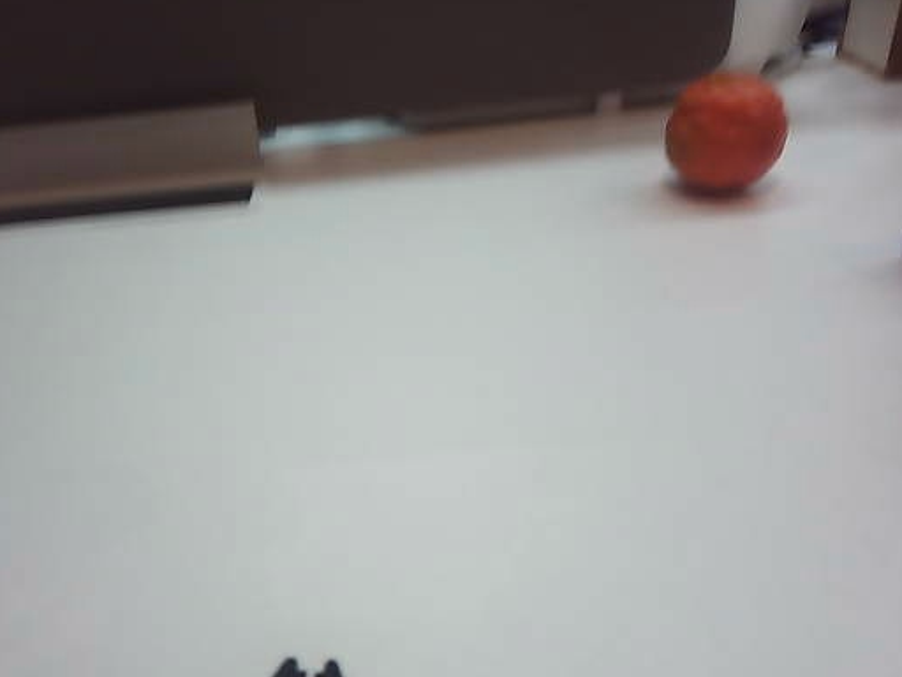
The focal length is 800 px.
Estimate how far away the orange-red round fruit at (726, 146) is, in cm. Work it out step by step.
Real size ≈ 7.7 cm
Endpoints: (726, 73), (726, 191)
Size in the image = 191 − 73 = 118 px
Distance = focal length × real size ÷ size in the image = 800 × 7.7 ÷ 118 = 52.2 cm
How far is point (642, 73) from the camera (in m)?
0.72
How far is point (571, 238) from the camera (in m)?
0.53
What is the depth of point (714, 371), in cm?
39.2
